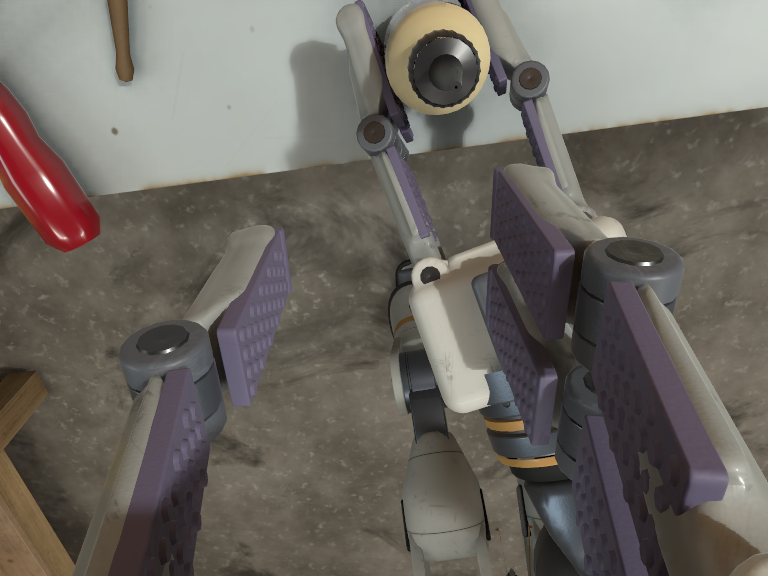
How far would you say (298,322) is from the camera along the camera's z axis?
1.243 metres

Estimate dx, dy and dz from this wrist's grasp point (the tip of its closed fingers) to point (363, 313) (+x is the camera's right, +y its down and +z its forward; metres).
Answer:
(-0.046, 0.056, 1.102)

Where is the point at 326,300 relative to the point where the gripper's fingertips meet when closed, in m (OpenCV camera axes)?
(-0.126, 0.027, 1.086)

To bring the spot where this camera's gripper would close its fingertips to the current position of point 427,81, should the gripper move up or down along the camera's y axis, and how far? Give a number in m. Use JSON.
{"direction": "up", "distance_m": 0.067}

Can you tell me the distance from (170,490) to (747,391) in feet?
5.135

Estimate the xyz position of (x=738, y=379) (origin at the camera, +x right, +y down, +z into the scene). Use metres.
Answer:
(0.833, 0.215, 1.322)

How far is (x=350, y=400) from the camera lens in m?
1.349

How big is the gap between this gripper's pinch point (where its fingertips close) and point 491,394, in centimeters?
9.5

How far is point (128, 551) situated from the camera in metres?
0.062

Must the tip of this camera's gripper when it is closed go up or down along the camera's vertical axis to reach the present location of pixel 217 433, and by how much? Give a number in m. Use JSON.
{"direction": "down", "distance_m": 0.027}

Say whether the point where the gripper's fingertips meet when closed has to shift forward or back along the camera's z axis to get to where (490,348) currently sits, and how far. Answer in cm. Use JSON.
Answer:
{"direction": "forward", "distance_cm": 7.7}

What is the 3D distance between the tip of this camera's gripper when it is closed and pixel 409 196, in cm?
9.3

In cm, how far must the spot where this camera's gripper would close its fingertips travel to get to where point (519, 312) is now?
3.0

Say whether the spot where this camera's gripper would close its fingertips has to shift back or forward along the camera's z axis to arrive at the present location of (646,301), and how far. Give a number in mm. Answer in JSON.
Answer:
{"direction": "back", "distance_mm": 52}

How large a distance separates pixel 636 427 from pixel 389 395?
129.7cm

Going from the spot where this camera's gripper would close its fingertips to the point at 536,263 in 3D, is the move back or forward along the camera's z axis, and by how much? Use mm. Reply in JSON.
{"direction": "back", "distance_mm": 29}

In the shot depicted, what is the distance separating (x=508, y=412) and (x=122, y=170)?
0.774 feet

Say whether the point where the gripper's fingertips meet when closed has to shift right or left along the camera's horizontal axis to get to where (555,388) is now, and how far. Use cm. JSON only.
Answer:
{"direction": "right", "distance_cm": 3.1}

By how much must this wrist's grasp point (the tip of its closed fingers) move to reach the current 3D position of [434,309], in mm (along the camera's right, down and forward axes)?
(18, 8, 81)

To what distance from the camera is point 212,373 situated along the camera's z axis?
0.325ft
